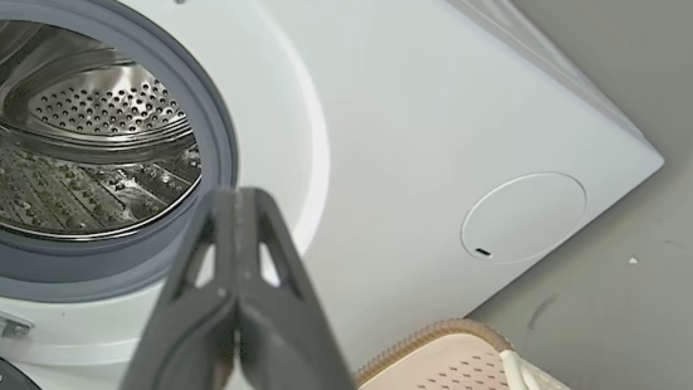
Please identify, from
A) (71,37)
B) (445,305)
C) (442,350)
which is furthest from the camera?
(71,37)

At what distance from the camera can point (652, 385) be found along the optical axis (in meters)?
0.57

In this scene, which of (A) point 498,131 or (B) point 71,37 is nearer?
(A) point 498,131

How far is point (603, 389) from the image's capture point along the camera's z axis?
0.60 m

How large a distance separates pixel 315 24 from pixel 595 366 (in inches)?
15.89

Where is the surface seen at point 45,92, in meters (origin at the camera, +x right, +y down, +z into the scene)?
(-0.425, -0.146, 0.823)

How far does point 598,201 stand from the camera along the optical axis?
617 mm

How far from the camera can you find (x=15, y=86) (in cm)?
81.5

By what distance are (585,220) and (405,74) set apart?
0.839ft

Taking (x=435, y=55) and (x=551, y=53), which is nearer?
(x=435, y=55)

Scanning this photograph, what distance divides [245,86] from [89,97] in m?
0.46

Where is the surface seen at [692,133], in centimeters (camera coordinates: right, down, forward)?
(31.1, -5.7, 63.1)

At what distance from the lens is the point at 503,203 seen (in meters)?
0.59

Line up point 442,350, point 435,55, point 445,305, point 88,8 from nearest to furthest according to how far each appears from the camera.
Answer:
point 88,8 < point 435,55 < point 442,350 < point 445,305

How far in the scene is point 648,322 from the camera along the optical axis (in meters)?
0.59

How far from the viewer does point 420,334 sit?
1.839ft

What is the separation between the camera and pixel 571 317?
650mm

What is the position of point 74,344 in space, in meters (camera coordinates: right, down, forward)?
(-0.294, 0.164, 0.643)

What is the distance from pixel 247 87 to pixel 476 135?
0.19 meters

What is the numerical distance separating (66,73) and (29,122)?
0.10 metres

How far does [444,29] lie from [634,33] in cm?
35.6

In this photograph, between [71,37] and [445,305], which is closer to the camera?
[445,305]

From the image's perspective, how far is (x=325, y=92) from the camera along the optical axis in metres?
0.48
